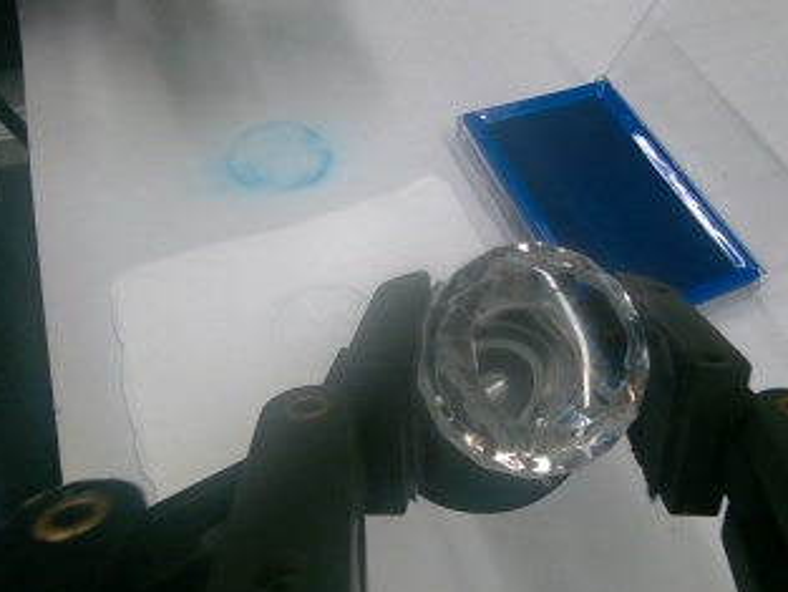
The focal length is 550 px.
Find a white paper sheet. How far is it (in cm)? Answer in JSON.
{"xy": [240, 313], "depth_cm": 21.9}
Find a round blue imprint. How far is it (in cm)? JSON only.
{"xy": [280, 157], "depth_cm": 26.2}
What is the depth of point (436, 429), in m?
0.09
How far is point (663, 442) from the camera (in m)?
0.08
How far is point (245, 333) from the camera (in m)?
0.21
